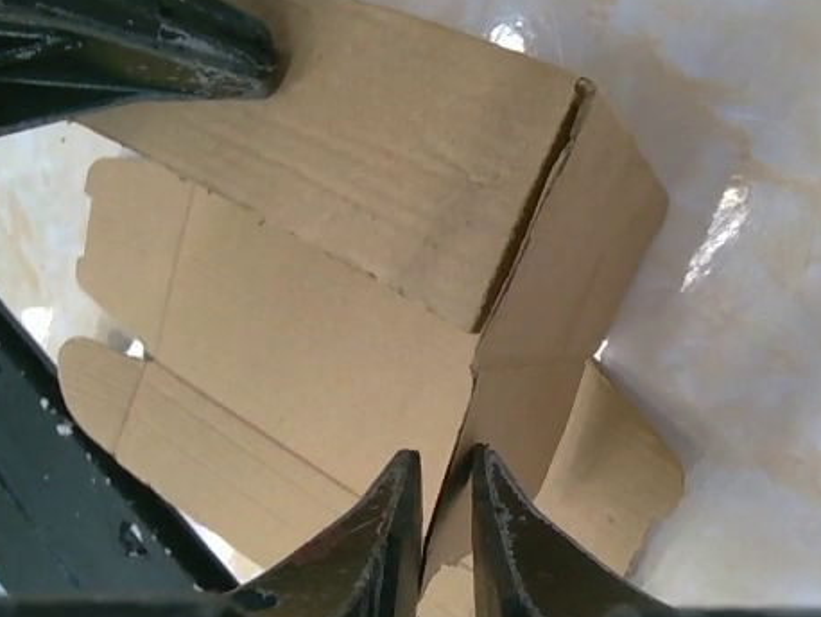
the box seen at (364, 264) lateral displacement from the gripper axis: 1.7 centimeters to the left
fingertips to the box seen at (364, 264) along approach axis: 2.7 centimeters
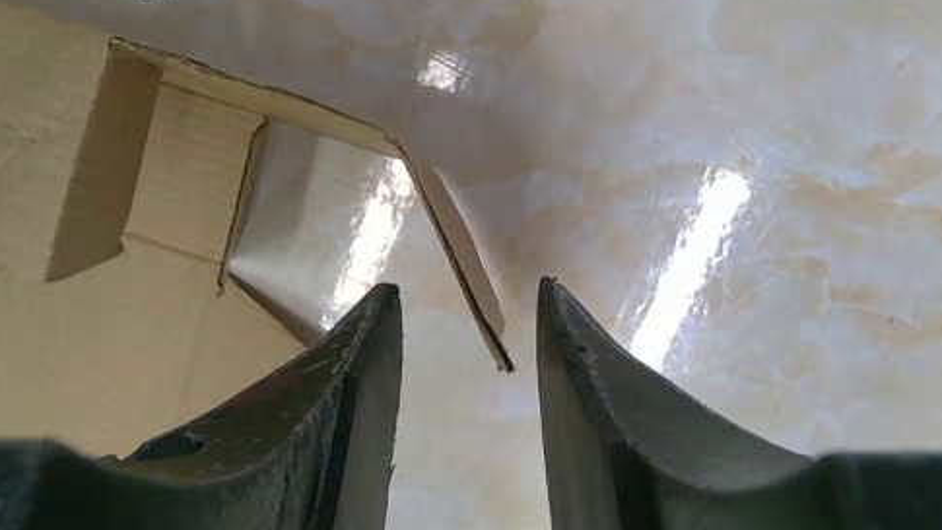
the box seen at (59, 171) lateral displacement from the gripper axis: 7.7 centimeters to the left
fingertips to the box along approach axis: 1.4 centimeters
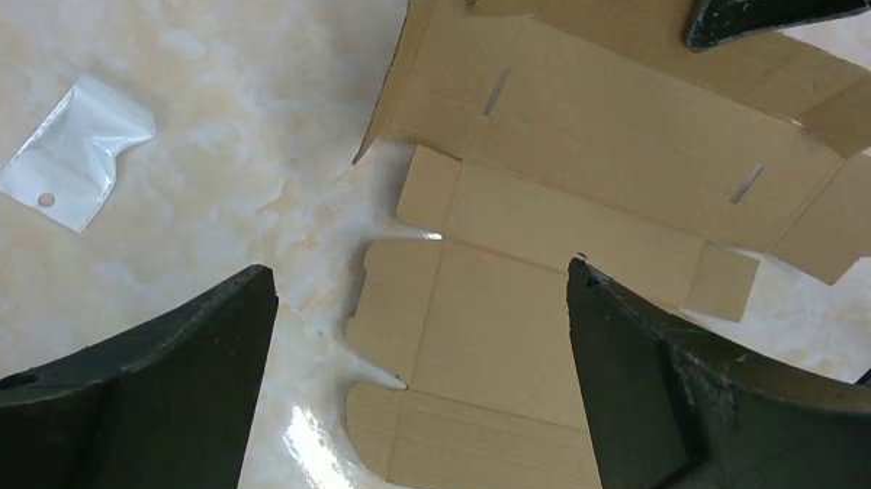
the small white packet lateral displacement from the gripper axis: 18.5 centimeters to the left
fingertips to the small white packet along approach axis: 11.9 centimeters
